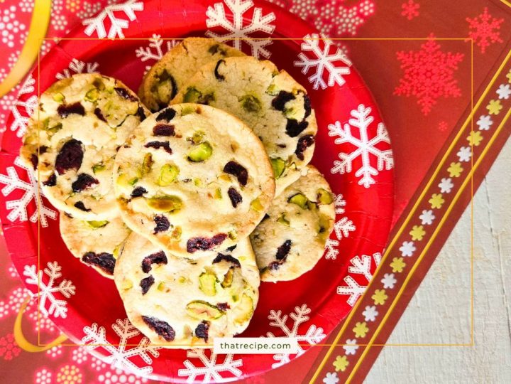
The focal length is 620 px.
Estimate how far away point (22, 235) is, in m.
0.284
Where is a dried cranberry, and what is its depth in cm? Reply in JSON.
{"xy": [204, 242], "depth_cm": 25.6}
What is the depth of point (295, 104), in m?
0.272
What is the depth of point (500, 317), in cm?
31.4
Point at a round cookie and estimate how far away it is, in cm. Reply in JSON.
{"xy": [193, 179], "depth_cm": 25.5}
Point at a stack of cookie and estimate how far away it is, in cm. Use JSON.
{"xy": [185, 185], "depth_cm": 25.6}
